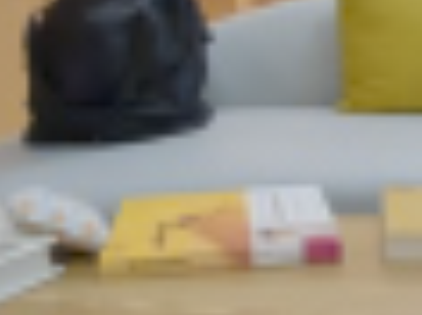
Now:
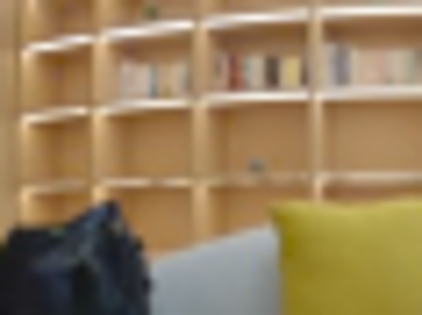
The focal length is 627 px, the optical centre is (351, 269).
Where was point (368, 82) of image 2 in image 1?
out of view
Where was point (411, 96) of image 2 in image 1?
out of view
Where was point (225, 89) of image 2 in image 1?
out of view
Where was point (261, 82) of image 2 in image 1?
out of view
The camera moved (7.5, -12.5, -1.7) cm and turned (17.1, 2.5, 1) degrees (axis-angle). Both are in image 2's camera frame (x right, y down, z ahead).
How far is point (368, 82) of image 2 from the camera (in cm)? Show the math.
Same point in image 1: out of view, so can't triangulate
Depth ≈ 286.9 cm
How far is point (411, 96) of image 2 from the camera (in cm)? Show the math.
Same point in image 1: out of view, so can't triangulate
Depth ≈ 279.7 cm
